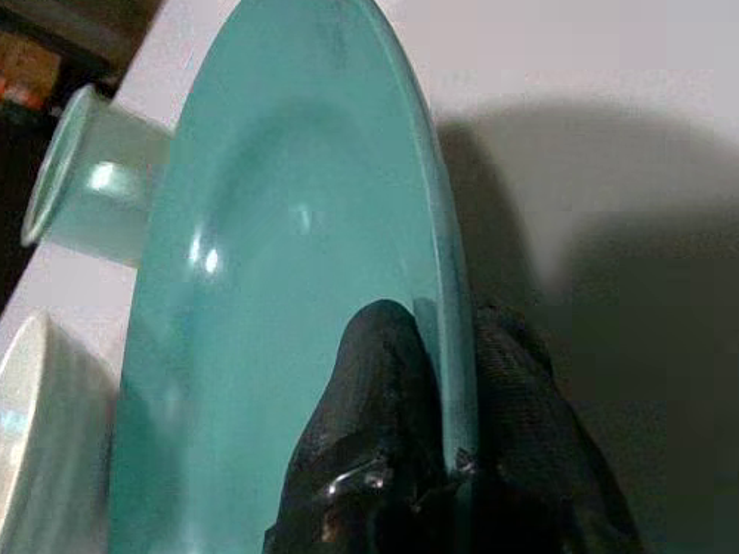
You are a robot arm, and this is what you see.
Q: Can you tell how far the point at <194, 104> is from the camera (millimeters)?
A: Approx. 198mm
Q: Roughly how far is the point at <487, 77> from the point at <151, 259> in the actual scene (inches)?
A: Approx. 5.9in
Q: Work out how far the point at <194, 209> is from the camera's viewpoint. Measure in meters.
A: Approx. 0.221m
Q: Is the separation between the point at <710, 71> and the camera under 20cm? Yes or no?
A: Yes
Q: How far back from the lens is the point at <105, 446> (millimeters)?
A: Approx. 239mm
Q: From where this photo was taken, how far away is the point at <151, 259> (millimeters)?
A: Approx. 240mm
